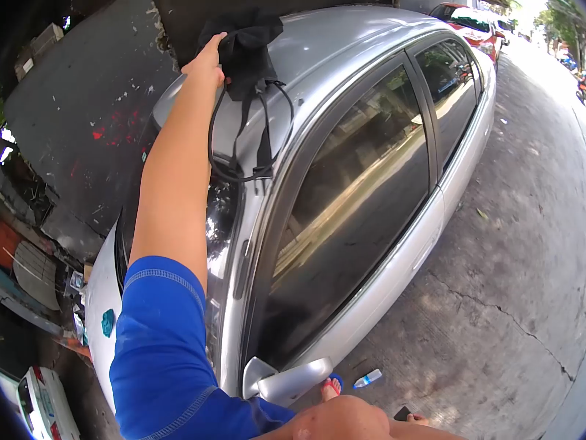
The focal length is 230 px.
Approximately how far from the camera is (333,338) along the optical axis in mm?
587

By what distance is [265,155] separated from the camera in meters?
0.325

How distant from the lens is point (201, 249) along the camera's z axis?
242mm

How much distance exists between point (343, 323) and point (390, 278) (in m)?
0.195

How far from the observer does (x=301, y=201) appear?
1.070 meters

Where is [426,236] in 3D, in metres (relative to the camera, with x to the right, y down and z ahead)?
(0.445, 0.054, 0.660)

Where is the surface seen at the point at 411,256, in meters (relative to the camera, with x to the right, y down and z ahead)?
(0.375, 0.117, 0.645)

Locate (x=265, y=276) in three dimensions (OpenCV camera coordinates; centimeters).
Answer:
(-5.4, 10.7, 42.3)

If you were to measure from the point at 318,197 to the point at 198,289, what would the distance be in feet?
3.248

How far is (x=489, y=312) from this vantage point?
3.090ft

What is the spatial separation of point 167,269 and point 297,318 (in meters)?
0.732

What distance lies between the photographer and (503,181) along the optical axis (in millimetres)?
1298

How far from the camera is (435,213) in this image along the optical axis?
66.0cm

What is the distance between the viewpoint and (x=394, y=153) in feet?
2.909

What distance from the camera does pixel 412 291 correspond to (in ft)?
4.105
